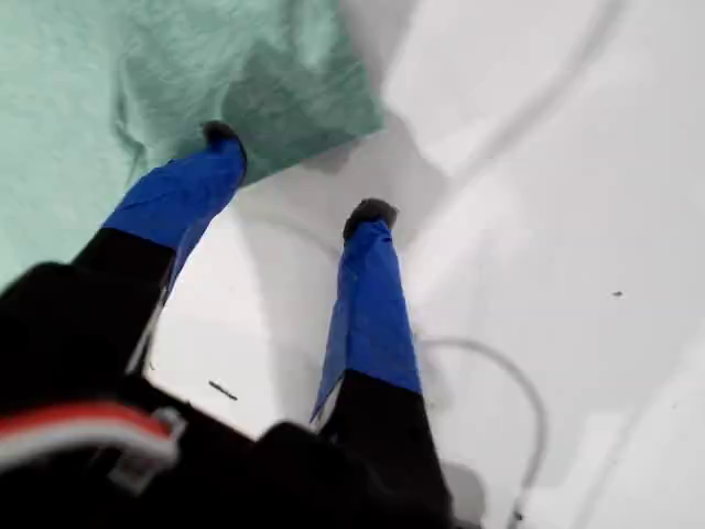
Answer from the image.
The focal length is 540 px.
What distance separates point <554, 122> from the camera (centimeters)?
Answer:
16.0 centimeters
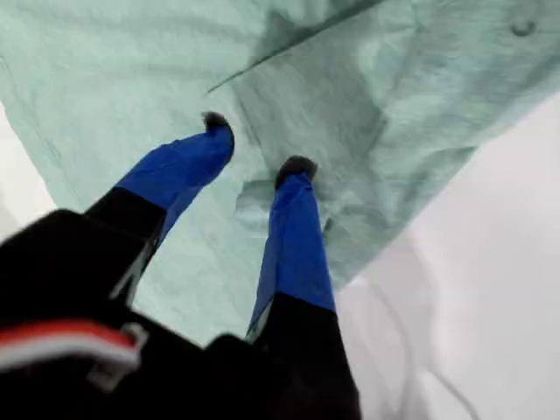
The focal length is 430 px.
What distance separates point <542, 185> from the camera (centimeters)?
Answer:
19.5 centimeters
